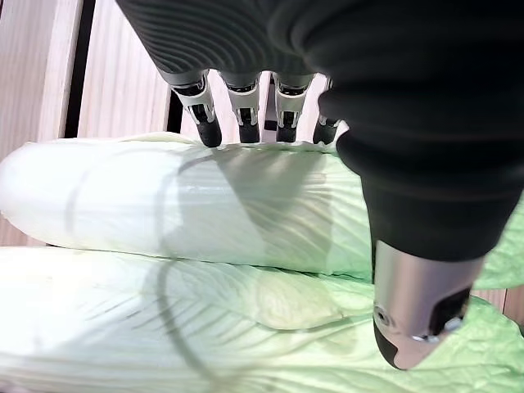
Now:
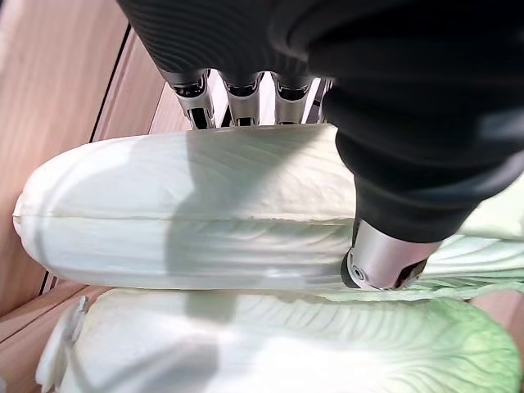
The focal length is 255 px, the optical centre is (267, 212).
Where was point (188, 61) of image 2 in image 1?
on the gripper
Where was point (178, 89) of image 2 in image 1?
on the gripper
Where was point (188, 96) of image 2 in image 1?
on the gripper
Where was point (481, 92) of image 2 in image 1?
on the gripper
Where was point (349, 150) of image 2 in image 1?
on the gripper
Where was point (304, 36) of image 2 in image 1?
on the gripper
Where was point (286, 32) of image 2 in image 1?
on the gripper
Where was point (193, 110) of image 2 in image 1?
on the gripper
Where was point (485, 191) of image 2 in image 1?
on the gripper
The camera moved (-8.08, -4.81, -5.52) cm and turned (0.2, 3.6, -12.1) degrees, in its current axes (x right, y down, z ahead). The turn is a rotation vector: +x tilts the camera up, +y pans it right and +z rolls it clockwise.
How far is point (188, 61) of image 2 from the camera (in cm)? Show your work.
In image 1: it moves with the camera, so can't triangulate
Depth ≈ 8.2 cm
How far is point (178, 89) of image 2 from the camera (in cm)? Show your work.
In image 1: it moves with the camera, so can't triangulate
Depth ≈ 11.9 cm
